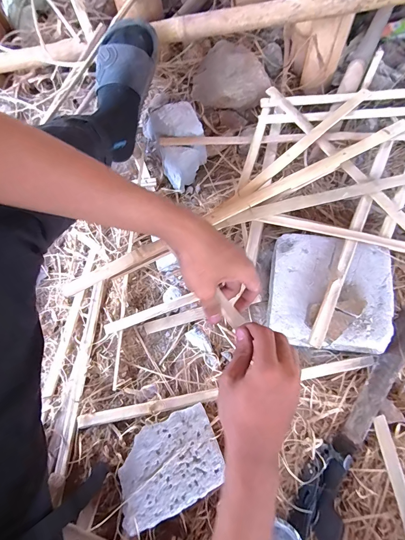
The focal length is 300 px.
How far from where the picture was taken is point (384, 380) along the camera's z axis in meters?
0.491

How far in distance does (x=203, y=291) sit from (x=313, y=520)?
15.98 inches

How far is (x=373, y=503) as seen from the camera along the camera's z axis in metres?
0.433

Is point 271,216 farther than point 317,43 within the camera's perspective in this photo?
No

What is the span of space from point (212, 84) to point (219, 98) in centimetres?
5.0

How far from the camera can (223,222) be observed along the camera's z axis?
20.92 inches

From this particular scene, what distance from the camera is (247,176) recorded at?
0.598m

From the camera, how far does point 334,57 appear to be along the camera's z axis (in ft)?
2.334

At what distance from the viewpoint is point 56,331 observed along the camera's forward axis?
58.6 centimetres

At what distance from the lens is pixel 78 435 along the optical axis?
1.681 feet

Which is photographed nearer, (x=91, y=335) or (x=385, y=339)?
(x=385, y=339)

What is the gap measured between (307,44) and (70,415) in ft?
3.098

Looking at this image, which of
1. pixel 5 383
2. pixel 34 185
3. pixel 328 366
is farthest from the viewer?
pixel 328 366

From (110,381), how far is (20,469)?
0.232 m

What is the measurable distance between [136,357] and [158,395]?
8.3 centimetres

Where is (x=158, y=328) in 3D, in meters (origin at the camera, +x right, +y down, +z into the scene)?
(-0.086, 0.115, 0.589)

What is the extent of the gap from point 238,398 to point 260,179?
42.2 cm

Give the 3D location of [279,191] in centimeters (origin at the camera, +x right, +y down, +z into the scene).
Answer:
(14.6, -14.8, 56.6)

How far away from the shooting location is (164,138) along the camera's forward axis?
2.239 feet

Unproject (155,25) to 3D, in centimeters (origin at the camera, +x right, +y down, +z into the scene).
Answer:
(-9.9, -51.4, 62.9)

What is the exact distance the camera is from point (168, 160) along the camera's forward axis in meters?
0.684

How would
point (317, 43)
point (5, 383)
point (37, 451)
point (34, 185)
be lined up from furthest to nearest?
1. point (317, 43)
2. point (37, 451)
3. point (5, 383)
4. point (34, 185)

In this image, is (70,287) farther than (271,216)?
No
